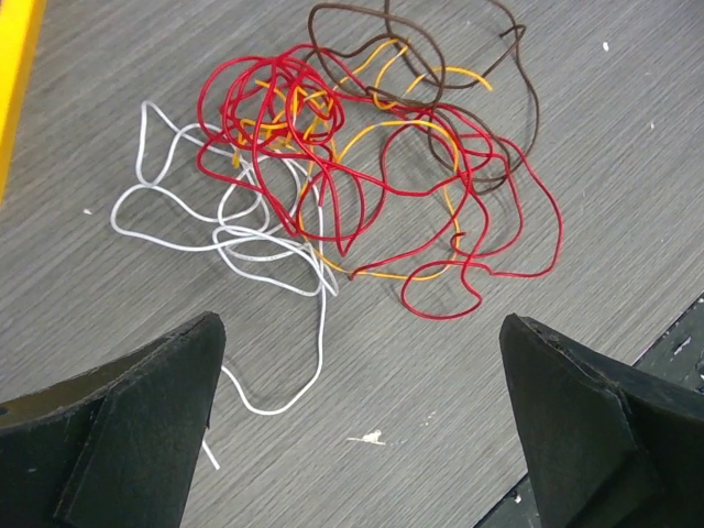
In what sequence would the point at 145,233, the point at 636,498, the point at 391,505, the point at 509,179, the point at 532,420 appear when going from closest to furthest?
the point at 636,498 → the point at 532,420 → the point at 145,233 → the point at 509,179 → the point at 391,505

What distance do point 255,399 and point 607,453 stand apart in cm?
20.0

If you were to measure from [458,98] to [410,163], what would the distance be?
4.6 centimetres

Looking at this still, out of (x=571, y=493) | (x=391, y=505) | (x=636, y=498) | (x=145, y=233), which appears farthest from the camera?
(x=391, y=505)

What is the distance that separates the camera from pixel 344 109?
0.815ft

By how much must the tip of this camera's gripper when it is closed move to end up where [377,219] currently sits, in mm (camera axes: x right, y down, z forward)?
(9, -43, 111)

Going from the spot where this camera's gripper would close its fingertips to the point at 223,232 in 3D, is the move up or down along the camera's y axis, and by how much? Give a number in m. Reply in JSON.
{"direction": "up", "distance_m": 0.034}

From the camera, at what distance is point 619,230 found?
305 mm

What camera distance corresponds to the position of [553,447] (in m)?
0.107

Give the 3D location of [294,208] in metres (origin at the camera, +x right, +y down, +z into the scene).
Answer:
(-0.029, -0.028, 0.244)

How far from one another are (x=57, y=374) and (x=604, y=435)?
9.20 inches

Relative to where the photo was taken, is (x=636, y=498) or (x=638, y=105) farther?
(x=638, y=105)

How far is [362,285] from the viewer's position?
26.2cm

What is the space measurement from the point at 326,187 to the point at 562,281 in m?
0.166

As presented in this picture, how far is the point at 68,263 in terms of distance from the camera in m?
0.223

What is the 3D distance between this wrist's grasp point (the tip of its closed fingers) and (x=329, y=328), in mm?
113

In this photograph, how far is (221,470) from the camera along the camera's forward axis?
0.831ft

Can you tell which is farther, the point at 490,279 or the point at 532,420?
the point at 490,279

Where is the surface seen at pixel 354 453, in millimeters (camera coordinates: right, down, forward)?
(2, 109, 272)

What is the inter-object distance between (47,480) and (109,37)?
0.209m

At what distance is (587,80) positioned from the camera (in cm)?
28.5

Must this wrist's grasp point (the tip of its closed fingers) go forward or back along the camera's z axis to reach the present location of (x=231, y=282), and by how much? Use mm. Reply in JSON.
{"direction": "forward", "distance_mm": 94}

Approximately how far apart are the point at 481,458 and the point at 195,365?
23.3cm

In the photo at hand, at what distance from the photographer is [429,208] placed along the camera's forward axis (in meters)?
0.267

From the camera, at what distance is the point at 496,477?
301 mm

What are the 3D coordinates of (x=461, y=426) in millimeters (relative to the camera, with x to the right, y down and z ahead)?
(68, 100, 289)

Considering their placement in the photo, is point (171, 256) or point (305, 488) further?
point (305, 488)
